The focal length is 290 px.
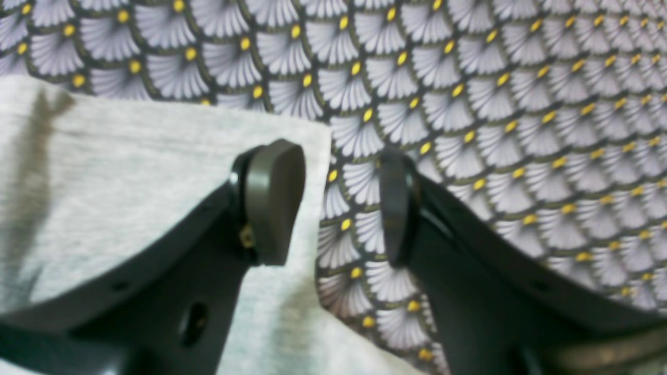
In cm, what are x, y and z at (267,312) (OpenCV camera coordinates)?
(-3.5, 6.5, 14.8)

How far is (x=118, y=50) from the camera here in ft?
0.475

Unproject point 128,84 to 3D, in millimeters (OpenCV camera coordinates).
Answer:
(-106, -53, 145)

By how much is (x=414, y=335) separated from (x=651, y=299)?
0.515 feet

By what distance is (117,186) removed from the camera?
0.144 meters

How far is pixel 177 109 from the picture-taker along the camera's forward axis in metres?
0.148

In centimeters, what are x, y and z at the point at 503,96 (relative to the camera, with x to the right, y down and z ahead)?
(9.8, -5.4, 16.7)

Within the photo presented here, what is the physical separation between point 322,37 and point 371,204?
0.314ft

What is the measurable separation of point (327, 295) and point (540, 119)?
161mm

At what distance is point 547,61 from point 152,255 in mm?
219

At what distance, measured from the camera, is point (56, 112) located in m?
0.142

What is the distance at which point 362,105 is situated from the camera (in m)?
0.158

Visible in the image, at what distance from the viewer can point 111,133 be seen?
14.4 cm

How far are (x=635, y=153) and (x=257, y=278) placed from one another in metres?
0.240

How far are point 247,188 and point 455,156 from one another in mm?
127

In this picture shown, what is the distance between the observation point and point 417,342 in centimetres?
16.0

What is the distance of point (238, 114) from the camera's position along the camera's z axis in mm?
151

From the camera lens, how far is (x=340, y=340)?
0.146 metres
